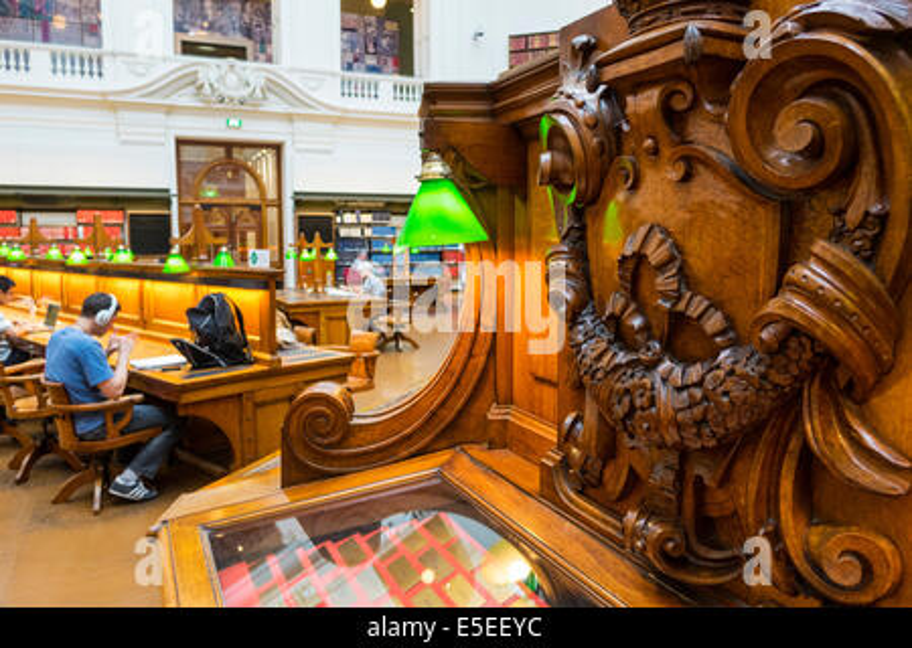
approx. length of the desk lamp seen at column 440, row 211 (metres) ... 0.27
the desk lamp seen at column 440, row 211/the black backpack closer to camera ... desk lamp
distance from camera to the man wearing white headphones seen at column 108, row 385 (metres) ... 4.62
